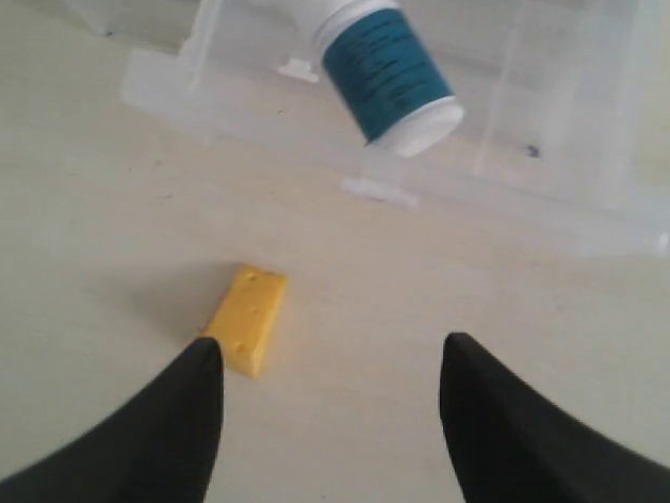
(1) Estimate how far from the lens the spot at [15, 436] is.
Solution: 37.1 cm
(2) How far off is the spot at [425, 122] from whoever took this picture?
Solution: 17.7 cm
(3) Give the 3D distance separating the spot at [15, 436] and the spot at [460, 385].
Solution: 37.6 cm
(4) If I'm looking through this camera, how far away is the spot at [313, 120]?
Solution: 38.0 cm
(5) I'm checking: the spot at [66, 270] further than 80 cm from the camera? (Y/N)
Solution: N
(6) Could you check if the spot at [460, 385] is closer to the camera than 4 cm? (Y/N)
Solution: N
